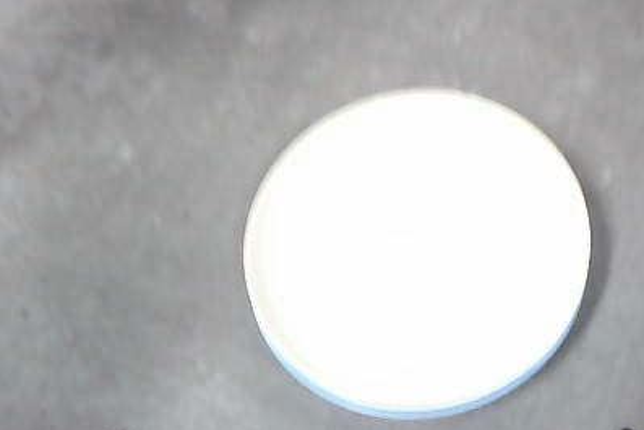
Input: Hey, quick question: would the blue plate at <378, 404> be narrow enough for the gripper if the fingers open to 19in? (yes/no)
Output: yes
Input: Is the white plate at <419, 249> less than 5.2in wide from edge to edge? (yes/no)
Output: no
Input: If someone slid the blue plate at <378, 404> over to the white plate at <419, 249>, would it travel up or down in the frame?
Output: up
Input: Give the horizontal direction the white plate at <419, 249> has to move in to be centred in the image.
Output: left
